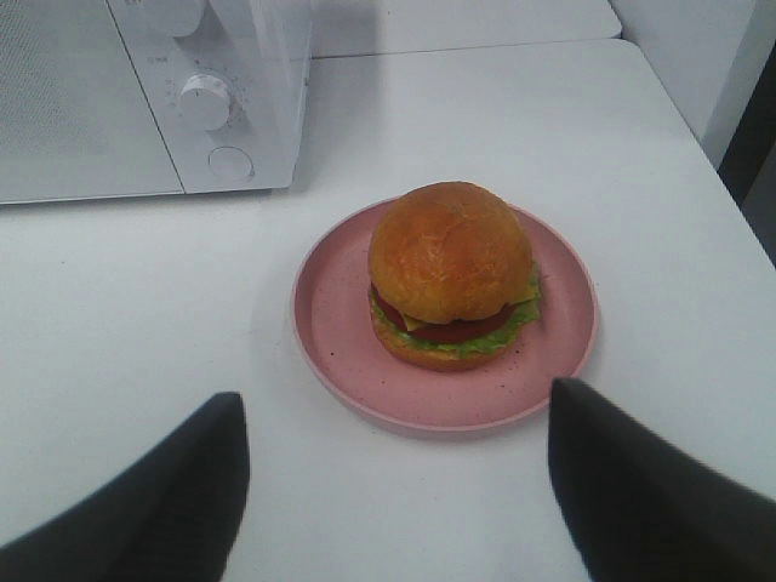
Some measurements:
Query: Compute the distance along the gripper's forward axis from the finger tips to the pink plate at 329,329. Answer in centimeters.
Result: About 27 cm along the axis.
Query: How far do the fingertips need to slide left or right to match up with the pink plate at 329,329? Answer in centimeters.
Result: Roughly 3 cm left for the pink plate at 329,329.
